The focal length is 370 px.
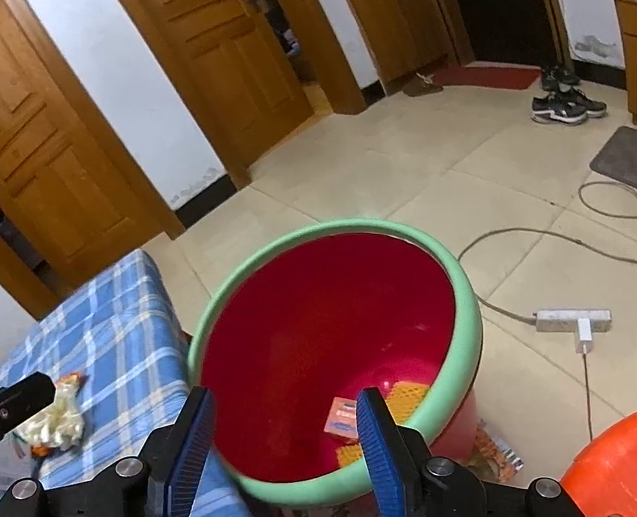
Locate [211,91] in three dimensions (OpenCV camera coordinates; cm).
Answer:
(-59.2, -98.4, 193.2)

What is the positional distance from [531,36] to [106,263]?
10.021ft

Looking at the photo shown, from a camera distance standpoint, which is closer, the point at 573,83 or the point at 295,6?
the point at 573,83

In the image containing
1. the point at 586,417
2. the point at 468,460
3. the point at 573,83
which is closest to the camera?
the point at 468,460

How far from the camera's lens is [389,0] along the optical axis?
193.3 centimetres

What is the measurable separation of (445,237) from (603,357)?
0.59 metres

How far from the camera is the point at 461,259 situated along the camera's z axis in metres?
0.98

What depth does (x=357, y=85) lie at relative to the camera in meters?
2.13

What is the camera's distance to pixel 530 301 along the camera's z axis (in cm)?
78.8

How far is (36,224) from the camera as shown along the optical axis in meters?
1.74

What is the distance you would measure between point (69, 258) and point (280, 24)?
2456mm

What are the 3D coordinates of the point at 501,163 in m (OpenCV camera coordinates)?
(0.688, -0.369, 1.246)

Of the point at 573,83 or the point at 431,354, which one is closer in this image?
the point at 431,354

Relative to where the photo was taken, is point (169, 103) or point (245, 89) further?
point (245, 89)

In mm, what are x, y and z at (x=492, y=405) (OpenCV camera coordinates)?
(358, 284, 644)

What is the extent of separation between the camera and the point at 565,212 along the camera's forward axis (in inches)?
37.14

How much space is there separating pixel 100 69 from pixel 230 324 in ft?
5.48

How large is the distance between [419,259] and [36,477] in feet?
1.32

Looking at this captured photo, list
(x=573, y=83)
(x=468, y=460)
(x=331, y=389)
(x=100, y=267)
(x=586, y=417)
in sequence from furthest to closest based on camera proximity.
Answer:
1. (x=100, y=267)
2. (x=573, y=83)
3. (x=586, y=417)
4. (x=331, y=389)
5. (x=468, y=460)

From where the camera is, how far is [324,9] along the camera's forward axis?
5.963ft

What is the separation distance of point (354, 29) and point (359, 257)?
7.072 feet

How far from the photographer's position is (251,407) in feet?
1.14

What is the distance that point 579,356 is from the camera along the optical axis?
0.63 m
